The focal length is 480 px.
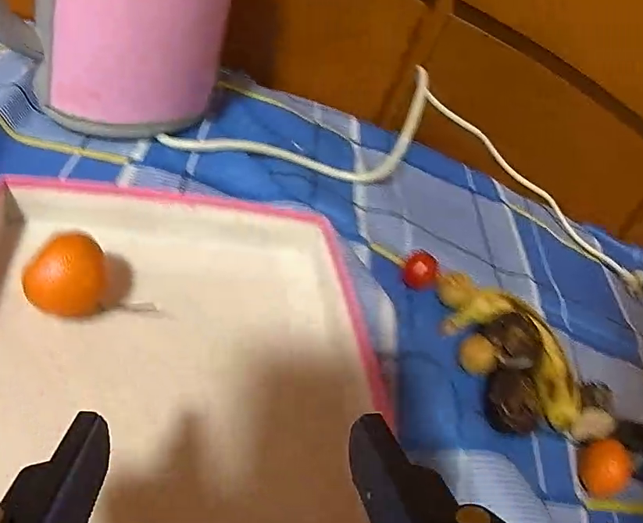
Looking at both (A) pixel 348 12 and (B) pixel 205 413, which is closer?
(B) pixel 205 413

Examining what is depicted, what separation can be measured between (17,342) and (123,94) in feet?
0.621

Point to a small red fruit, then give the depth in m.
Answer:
(419, 269), 0.313 m

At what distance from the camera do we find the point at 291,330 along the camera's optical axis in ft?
0.816

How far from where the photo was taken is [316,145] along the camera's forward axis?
1.326 feet

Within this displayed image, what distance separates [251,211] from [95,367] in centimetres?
12.2

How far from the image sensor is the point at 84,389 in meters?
0.180

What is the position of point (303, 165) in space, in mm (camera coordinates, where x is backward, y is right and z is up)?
(-373, -13, 75)

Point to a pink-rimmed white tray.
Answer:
(334, 249)

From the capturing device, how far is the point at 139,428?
0.586 feet

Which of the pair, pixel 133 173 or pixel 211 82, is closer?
pixel 133 173

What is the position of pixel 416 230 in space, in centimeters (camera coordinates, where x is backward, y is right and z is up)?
(-37.3, 7.5, 2.5)

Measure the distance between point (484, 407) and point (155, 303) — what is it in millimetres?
198

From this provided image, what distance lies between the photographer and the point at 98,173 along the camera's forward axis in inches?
11.07

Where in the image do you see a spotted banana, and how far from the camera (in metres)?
(549,356), 0.307 metres

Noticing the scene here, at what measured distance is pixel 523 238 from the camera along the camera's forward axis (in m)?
0.450

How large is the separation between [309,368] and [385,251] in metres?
0.128

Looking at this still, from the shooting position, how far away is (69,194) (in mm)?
229

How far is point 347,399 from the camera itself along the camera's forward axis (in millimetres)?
222

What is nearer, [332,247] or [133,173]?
[332,247]
